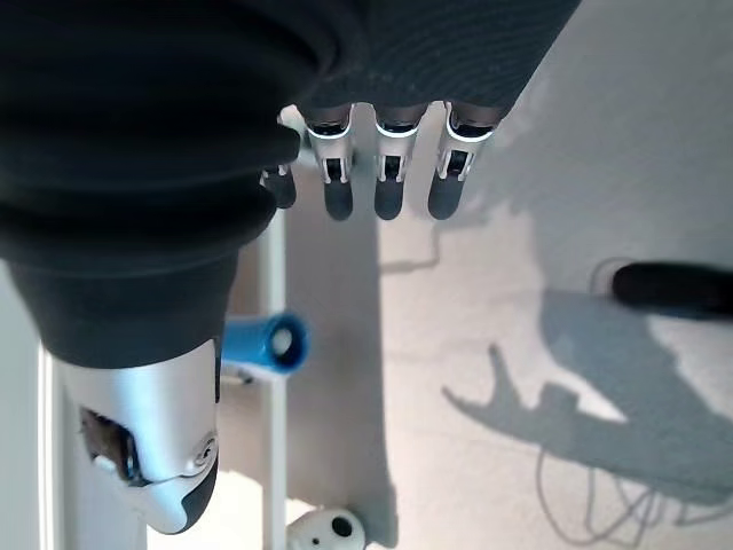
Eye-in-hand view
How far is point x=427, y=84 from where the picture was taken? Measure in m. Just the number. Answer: 0.090
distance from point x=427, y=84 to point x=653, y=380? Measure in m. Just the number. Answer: 0.542
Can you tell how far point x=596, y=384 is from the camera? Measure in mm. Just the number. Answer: 488
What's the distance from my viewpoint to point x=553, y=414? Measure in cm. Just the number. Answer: 51.6
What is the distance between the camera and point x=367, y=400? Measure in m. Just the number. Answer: 0.694
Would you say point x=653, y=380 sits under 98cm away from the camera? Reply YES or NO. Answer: YES
